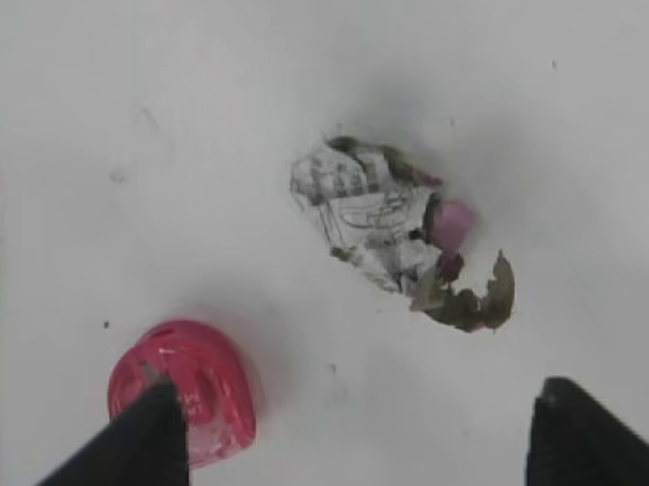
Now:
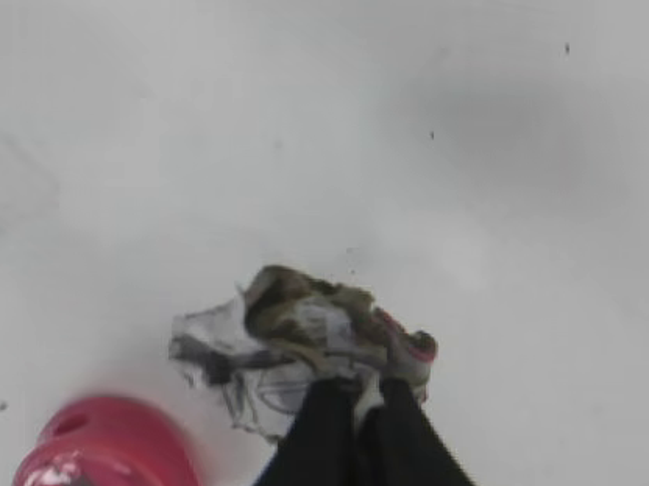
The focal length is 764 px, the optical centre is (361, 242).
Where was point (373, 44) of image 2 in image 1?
[415, 51]
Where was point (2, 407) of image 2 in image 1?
[105, 324]
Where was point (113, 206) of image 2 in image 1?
[211, 164]
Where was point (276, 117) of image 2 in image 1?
[339, 102]
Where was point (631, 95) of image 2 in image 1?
[607, 100]
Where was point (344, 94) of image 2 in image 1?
[390, 87]
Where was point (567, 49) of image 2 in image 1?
[558, 62]
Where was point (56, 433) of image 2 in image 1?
[149, 339]
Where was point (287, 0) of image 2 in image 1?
[354, 16]
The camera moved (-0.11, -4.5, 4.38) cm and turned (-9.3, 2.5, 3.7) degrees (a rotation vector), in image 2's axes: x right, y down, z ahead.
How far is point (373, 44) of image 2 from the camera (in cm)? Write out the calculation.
In image 1: (415, 51)
Lens distortion: small
With the camera's turn undone = (415, 51) rotated by (9.3, -2.5, -3.7) degrees = (366, -89)
Parallax in y = -89 - 44 = -133 px
Pixels from centre = -89 - 242 = -331 px
Depth = (focal length * move down - pixels from centre * move ahead) / parallax = (764 * (-4.5) - (-331) * 4.38) / (-133) = (-3438 - (-1449.78)) / (-133) = -1988.22 / (-133) = 14.9 cm
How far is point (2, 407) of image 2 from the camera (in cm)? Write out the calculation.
In image 1: (105, 324)
Lens distortion: small
With the camera's turn undone = (105, 324) rotated by (9.3, -2.5, -3.7) degrees = (71, 218)
Parallax in y = 218 - 407 = -189 px
Pixels from centre = 218 - 242 = -24 px
Depth = (focal length * move down - pixels from centre * move ahead) / parallax = (764 * (-4.5) - (-24) * 4.38) / (-189) = (-3438 - (-105.12)) / (-189) = -3332.88 / (-189) = 17.6 cm
